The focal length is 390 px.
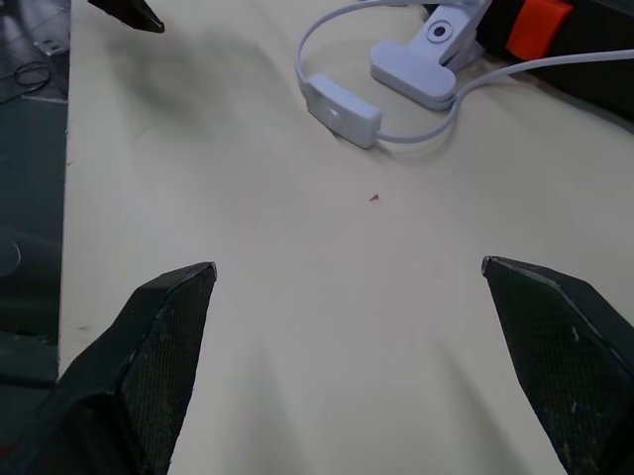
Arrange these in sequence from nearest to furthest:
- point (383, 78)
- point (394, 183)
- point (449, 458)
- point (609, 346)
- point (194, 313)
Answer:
1. point (609, 346)
2. point (194, 313)
3. point (449, 458)
4. point (394, 183)
5. point (383, 78)

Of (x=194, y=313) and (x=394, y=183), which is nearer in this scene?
(x=194, y=313)

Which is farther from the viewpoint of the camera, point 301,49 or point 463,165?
point 301,49

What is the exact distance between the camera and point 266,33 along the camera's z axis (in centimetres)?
32.8

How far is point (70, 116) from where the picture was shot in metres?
0.256

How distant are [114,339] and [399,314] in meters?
0.139

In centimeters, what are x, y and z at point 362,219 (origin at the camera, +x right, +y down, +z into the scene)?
(2.7, -1.0, 21.5)

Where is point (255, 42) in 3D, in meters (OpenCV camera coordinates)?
(-0.047, -0.161, 0.319)

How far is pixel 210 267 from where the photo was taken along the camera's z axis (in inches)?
3.96

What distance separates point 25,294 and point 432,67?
0.393 metres

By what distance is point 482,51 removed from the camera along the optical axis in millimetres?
315

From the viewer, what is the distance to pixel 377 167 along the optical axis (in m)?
0.240

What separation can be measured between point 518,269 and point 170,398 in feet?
0.258

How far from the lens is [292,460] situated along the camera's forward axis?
14.1 centimetres

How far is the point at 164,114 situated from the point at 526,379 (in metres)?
0.255

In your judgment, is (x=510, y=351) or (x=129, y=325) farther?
(x=510, y=351)

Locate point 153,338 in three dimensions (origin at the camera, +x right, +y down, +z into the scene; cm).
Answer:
(-2.7, 1.7, 6.5)

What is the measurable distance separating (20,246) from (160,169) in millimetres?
224

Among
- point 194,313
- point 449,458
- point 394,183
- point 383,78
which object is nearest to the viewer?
point 194,313

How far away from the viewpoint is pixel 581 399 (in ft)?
0.217

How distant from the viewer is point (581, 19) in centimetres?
25.5

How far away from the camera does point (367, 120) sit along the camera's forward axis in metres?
0.231
